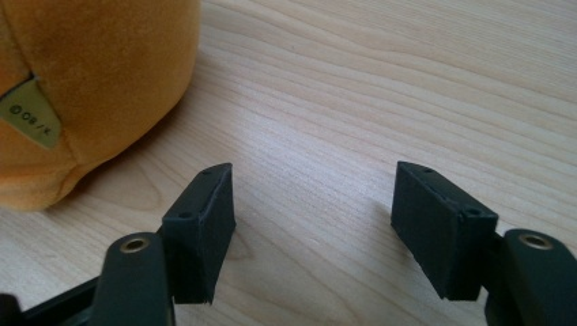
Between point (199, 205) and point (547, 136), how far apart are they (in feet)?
0.486

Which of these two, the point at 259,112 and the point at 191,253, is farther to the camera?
the point at 259,112

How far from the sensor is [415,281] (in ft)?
0.322

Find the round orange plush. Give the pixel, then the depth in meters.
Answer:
(87, 87), 0.088 meters

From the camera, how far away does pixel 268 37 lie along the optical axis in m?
0.163

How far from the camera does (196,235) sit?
0.204 ft

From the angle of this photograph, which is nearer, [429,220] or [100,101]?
[429,220]

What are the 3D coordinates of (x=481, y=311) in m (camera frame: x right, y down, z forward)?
(0.060, 0.046, 0.091)

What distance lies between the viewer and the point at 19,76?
75 mm

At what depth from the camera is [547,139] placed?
12.7cm

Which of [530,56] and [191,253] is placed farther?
[530,56]

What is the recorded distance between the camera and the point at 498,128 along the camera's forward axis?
13.1 cm

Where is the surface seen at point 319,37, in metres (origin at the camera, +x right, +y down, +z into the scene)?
(0.017, -0.069, 0.163)

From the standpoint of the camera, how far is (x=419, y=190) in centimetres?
7.7

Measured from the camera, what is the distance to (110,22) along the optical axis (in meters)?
0.082

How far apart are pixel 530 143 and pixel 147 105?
157 millimetres

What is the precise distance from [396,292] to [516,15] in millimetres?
180

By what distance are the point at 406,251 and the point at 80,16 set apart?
121 millimetres
